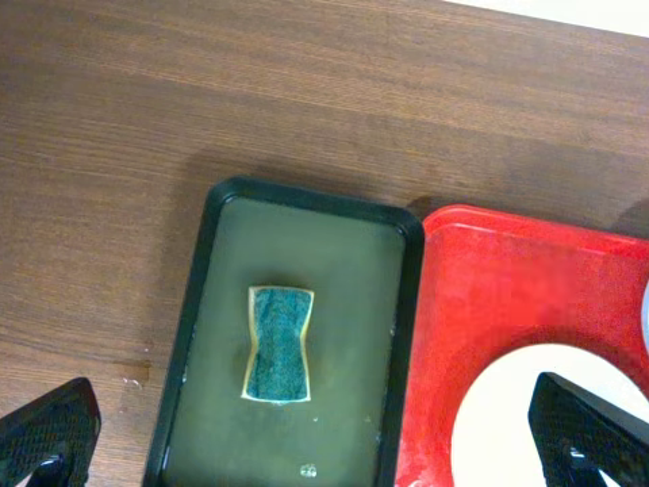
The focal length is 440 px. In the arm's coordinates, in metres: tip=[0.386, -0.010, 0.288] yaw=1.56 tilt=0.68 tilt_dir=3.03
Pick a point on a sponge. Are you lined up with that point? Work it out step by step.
Sponge: pixel (281, 305)
Going straight down, the gripper lands at: (288, 359)
Error right in the image ≈ -0.006 m
Error up in the image ≈ 0.044 m
Image right, in the arm's axes = (cos(yaw), sin(yaw)) = (cos(1.56), sin(1.56)) = (0.011, 1.000)
Image up, in the arm's axes = (-sin(yaw), cos(yaw)) = (-1.000, 0.011)
Move = error right * image right + error up * image up = -0.006 * (0.011, 1.000) + 0.044 * (-1.000, 0.011) = (-0.044, -0.006) m
Target = tip + move = (0.386, -0.010) + (-0.044, -0.006) = (0.342, -0.016) m
Length of the move = sqrt((-0.044)^2 + (-0.006)^2) = 0.044 m
Lined up (within 0.02 m)? 0.044 >= 0.02, so no
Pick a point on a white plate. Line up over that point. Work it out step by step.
White plate: pixel (495, 455)
Going straight down, the gripper lands at: (288, 359)
Error right in the image ≈ 0.182 m
Error up in the image ≈ -0.081 m
Image right, in the arm's axes = (cos(yaw), sin(yaw)) = (cos(1.56), sin(1.56)) = (0.011, 1.000)
Image up, in the arm's axes = (-sin(yaw), cos(yaw)) = (-1.000, 0.011)
Move = error right * image right + error up * image up = 0.182 * (0.011, 1.000) + (-0.081) * (-1.000, 0.011) = (0.083, 0.181) m
Target = tip + move = (0.386, -0.010) + (0.083, 0.181) = (0.469, 0.171) m
Length of the move = sqrt(0.083^2 + 0.181^2) = 0.199 m
Already lined up (within 0.02 m)? 0.199 >= 0.02, so no
